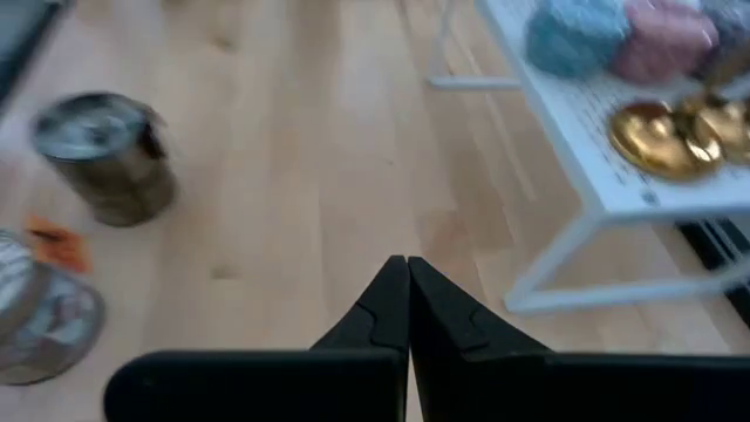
1. gripper aperture needed for the orange tag at pixel <59, 245> (cm)?
4.0
